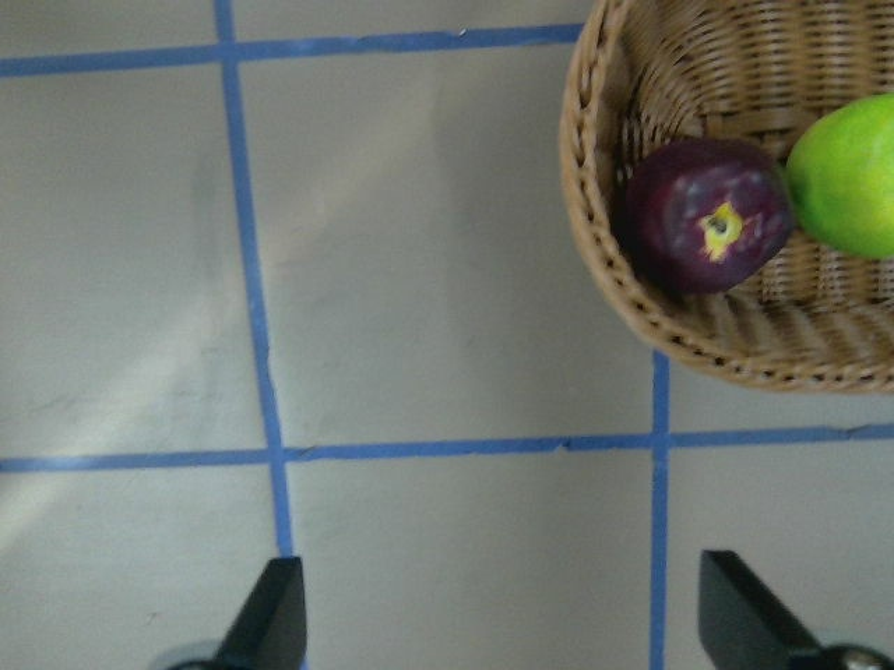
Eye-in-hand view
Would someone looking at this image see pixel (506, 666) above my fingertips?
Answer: no
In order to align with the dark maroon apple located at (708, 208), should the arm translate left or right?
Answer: right
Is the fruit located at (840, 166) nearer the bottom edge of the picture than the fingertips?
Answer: no
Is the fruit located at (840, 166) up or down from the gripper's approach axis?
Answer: up
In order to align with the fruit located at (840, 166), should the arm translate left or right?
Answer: right
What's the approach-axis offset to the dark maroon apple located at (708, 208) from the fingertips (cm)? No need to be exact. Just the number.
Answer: 14
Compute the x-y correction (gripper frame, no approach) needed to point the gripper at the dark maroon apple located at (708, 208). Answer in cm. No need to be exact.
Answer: 10 to the right; 10 up
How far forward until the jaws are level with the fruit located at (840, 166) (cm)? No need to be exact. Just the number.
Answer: 15
